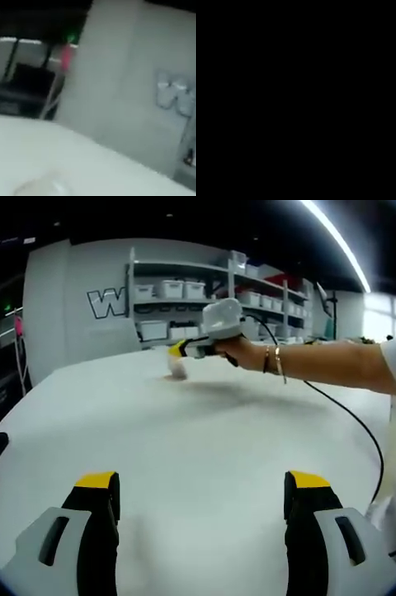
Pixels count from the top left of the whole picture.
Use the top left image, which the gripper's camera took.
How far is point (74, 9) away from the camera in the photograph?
3.438m

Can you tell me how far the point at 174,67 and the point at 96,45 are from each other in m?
1.077

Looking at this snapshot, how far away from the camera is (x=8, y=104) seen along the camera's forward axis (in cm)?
204.2

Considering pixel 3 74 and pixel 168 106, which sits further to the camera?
pixel 3 74

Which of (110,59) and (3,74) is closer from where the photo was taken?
(110,59)

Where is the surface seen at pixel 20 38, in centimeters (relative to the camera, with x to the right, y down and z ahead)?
(-148.8, -125.4, 369.6)

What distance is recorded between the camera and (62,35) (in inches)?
135.60

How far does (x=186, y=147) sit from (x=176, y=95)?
25.41 inches

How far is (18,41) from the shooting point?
369.4 centimetres

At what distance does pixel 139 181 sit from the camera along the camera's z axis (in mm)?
552

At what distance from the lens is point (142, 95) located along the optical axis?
8.349 ft

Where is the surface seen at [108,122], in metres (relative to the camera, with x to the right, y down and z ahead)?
(0.143, 0.301, 2.546)

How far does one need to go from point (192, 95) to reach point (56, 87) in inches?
71.56

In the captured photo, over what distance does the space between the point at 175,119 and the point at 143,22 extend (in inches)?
53.27

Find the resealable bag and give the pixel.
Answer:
[42, 195]

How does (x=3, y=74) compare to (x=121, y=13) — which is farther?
(x=3, y=74)

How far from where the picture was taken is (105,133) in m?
2.528

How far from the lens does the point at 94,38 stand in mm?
2673
